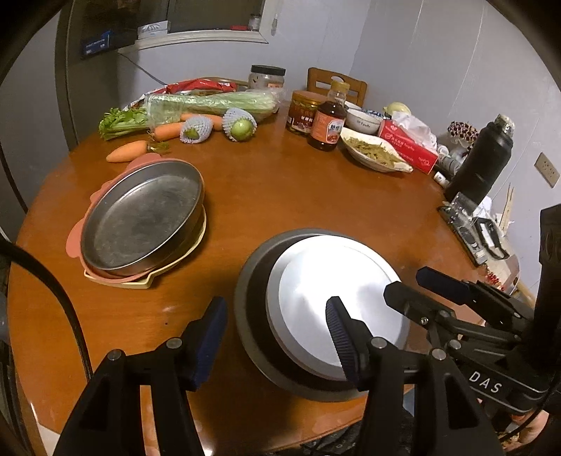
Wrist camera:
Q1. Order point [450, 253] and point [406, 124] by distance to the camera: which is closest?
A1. point [450, 253]

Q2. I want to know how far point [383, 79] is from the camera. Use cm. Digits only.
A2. 88

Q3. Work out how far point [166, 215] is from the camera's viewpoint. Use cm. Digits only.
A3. 18

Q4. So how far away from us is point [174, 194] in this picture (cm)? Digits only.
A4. 20

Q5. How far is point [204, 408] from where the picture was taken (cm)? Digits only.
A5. 12

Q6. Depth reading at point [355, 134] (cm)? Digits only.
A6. 46

